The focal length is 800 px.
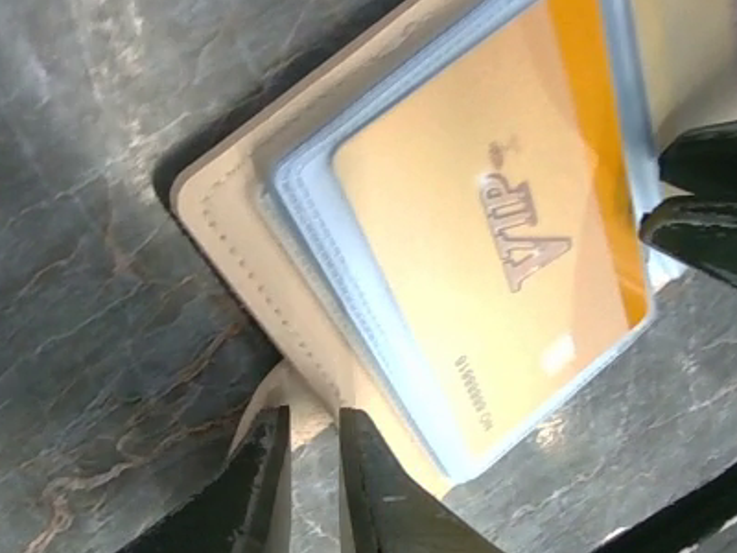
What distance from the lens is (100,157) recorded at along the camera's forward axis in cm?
11.2

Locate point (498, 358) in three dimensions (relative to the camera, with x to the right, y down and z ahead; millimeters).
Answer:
(26, 17, 164)

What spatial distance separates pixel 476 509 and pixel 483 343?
2.50 inches

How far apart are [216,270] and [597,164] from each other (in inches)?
2.98

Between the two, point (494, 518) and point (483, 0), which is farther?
point (494, 518)

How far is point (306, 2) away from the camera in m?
0.120

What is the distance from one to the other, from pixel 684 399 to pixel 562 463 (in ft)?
0.159

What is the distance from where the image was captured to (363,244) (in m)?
0.135

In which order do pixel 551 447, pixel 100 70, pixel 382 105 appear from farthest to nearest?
pixel 551 447 > pixel 382 105 > pixel 100 70

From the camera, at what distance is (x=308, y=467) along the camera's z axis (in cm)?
16.2

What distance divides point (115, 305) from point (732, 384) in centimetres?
20.2

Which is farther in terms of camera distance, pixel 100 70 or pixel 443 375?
pixel 443 375

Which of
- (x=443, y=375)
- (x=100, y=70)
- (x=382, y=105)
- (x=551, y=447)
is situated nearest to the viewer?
(x=100, y=70)

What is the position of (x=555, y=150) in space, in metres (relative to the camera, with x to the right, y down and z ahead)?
(0.034, -0.023, 0.148)

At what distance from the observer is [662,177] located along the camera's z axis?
17.2 cm

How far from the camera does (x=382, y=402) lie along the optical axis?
15.8 cm

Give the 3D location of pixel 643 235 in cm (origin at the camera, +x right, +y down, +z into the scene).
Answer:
(5.5, -0.8, 16.5)

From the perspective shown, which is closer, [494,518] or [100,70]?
[100,70]

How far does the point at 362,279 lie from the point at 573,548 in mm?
148

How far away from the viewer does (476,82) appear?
0.438 feet

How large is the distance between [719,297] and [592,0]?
117 mm

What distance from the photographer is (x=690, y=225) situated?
154mm

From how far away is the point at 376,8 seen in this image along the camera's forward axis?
0.127 metres
